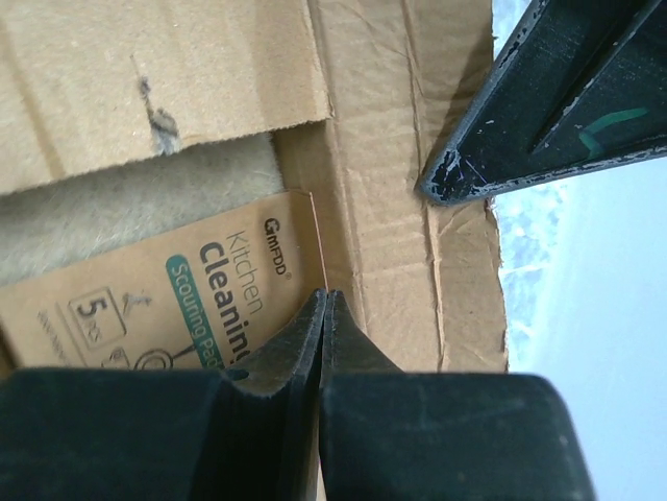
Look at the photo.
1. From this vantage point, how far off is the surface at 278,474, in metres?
0.060 m.
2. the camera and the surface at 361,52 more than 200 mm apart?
No.
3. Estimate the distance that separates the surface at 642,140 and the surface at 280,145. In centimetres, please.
11.2 cm.
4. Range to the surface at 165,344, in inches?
5.2 in.
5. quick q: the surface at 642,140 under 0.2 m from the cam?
Yes.
